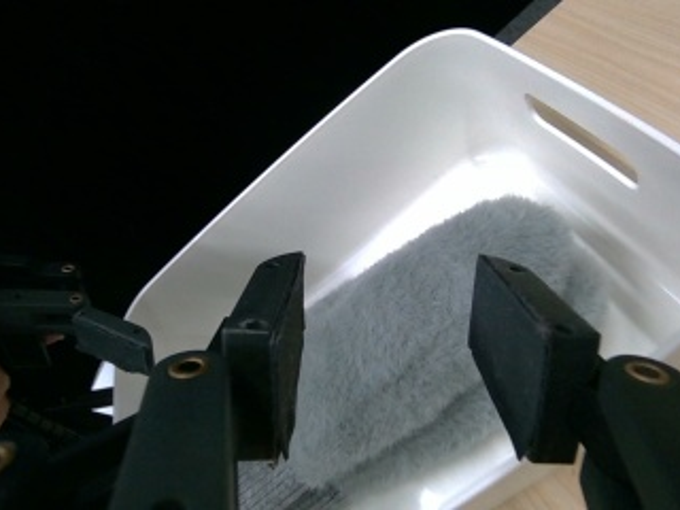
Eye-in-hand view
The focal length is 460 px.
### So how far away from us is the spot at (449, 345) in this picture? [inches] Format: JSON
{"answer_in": 7.8}

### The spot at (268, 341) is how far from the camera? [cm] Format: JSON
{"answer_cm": 6.8}

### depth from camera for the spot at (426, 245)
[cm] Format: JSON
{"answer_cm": 22.8}

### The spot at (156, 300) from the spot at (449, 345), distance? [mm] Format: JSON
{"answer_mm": 195}

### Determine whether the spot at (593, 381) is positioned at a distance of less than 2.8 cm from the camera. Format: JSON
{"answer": false}

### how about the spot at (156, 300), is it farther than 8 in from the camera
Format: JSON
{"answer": true}

